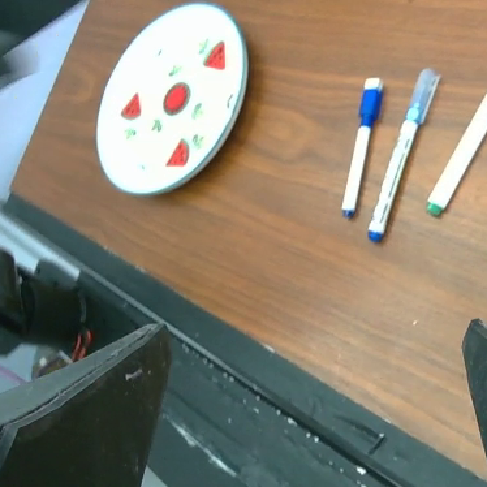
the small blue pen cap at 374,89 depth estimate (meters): 0.399
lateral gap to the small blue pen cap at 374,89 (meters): right 0.044
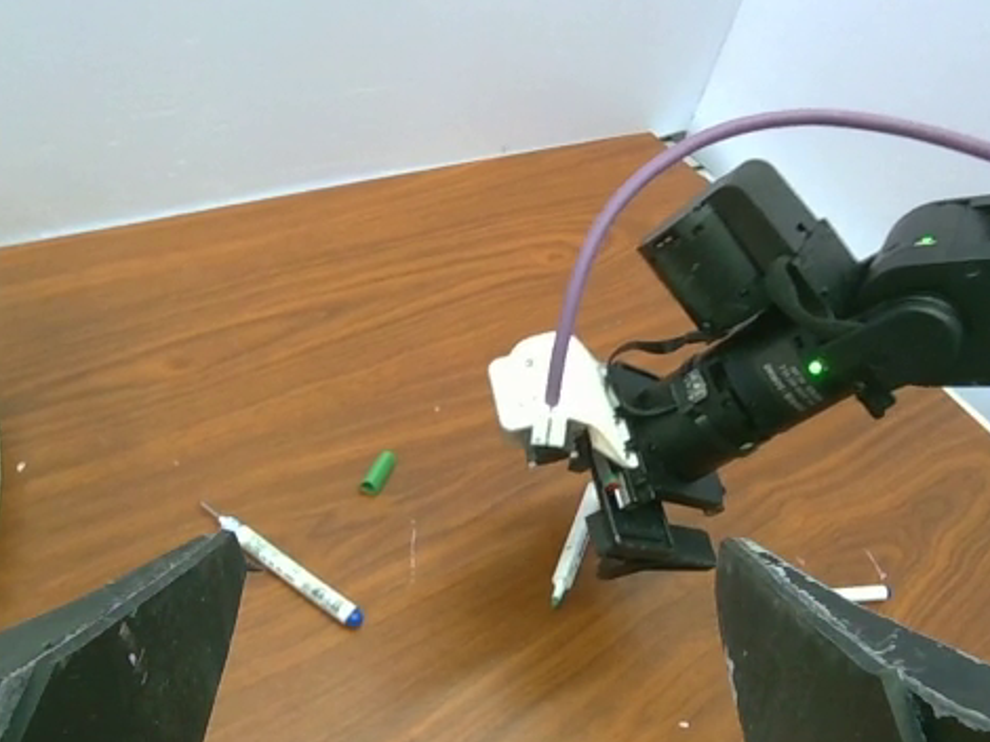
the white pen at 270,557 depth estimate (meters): 0.482
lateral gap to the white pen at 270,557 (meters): left 0.138
